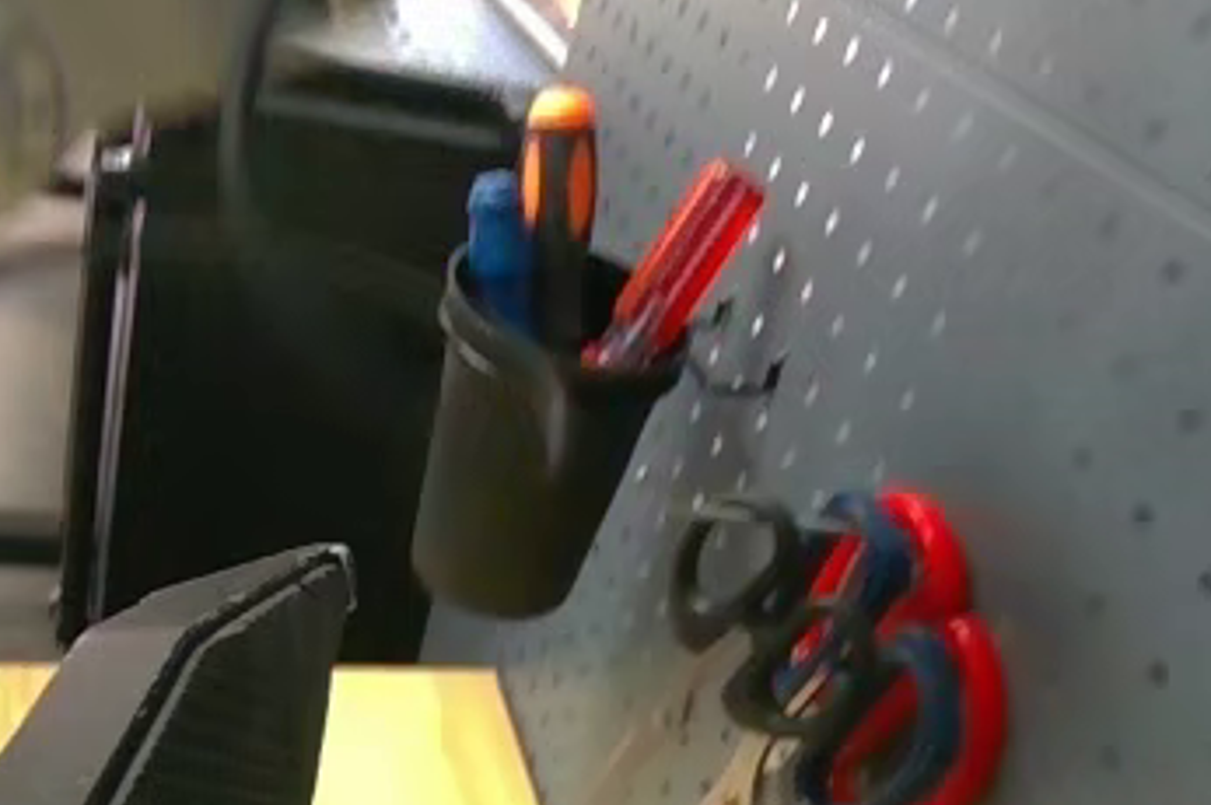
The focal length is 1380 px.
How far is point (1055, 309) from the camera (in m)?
0.326
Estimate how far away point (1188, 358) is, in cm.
28.6
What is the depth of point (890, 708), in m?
0.348
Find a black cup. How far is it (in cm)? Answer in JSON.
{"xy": [523, 467], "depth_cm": 44.3}
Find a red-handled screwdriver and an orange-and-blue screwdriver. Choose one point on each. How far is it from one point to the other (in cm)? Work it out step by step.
Red-handled screwdriver: pixel (680, 271), depth ≈ 41.9 cm
Orange-and-blue screwdriver: pixel (554, 166), depth ≈ 43.3 cm
Offset in the image plane ≈ 5.3 cm
Depth offset = 43.3 − 41.9 = 1.4 cm
Straight-line distance = √(offset in the image plane² + depth offset²) = √(5.3² + 1.4²) = 5.5 cm
